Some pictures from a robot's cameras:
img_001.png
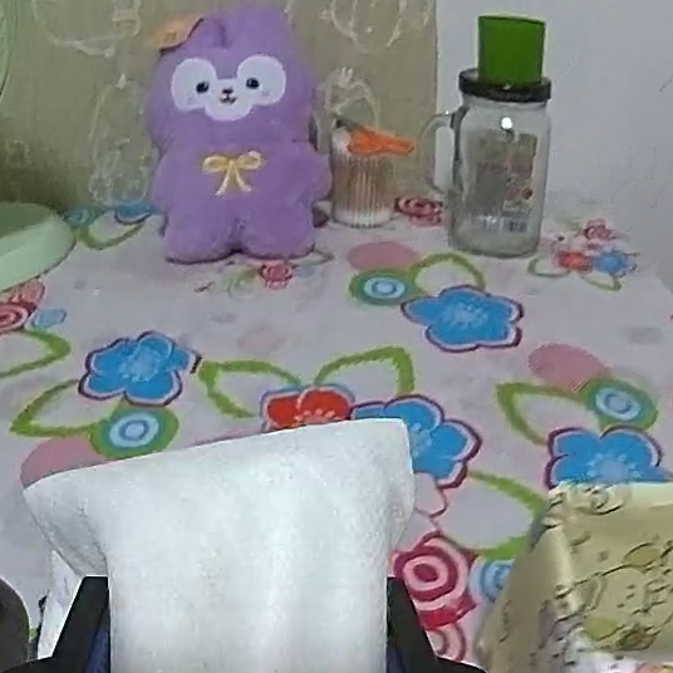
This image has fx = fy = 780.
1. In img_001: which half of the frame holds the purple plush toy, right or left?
Left.
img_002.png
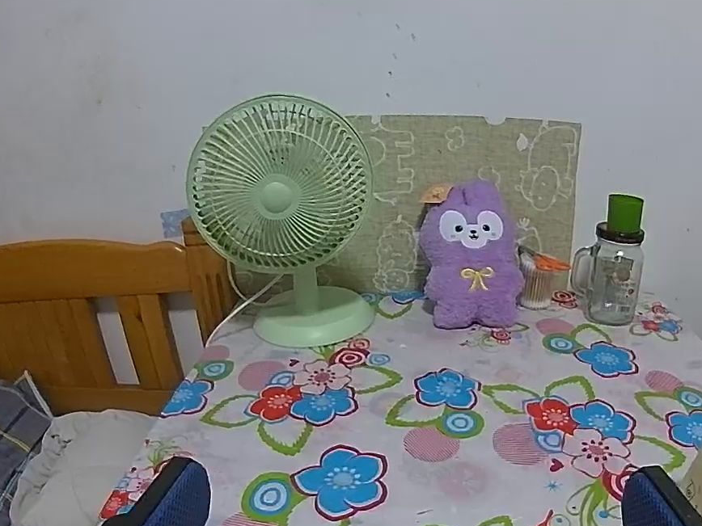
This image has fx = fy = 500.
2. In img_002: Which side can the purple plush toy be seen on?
Right.
